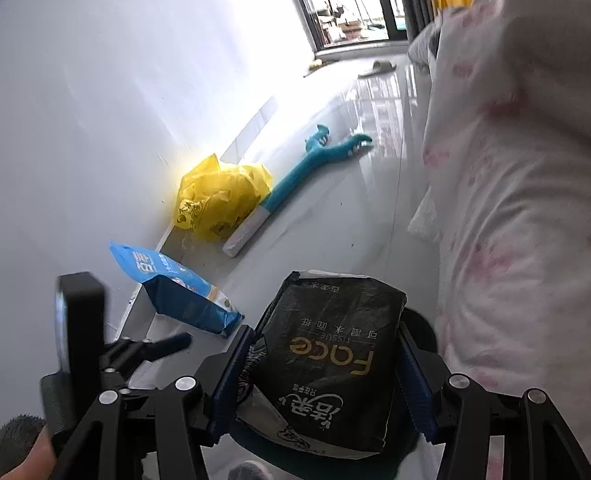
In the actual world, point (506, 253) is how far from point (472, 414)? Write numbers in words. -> fifteen centimetres
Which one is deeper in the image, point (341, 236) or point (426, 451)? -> point (341, 236)
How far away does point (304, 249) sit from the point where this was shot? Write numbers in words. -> seventy-seven centimetres
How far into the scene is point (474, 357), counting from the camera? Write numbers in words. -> fifteen centimetres
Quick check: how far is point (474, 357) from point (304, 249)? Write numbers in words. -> sixty-three centimetres
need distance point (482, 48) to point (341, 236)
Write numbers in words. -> sixty-one centimetres
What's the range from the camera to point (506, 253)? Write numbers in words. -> sixteen centimetres
